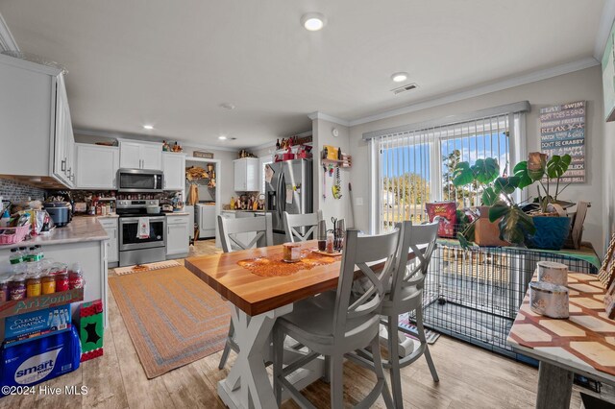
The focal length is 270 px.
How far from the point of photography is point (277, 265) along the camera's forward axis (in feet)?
4.80

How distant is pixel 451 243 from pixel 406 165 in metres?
1.53

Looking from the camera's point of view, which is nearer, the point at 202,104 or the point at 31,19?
the point at 31,19

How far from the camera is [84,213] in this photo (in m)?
4.74

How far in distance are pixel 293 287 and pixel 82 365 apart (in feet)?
6.10

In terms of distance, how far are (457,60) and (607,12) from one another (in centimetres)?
87

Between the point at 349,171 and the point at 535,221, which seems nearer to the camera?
the point at 535,221

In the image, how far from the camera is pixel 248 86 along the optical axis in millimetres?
2939

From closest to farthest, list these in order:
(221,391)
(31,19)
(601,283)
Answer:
1. (601,283)
2. (221,391)
3. (31,19)

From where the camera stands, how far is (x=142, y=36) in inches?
79.2

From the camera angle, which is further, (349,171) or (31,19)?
(349,171)

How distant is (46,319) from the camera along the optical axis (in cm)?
175

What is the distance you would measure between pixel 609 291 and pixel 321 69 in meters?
2.41

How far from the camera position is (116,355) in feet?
6.49

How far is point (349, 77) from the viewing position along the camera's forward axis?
2689mm

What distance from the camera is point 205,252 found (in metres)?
5.55

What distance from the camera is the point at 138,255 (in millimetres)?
4551

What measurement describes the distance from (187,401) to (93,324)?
1013 mm

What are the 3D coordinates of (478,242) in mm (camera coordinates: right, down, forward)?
(1278, 284, 2029)

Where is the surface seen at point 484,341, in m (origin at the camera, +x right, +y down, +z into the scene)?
(1.37, 1.06, 2.09)

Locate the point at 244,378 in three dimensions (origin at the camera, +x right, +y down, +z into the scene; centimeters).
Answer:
(-29, 79, 123)

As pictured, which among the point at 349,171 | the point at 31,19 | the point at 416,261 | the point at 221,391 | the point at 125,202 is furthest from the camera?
the point at 125,202

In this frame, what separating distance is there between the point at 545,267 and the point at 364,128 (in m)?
3.20
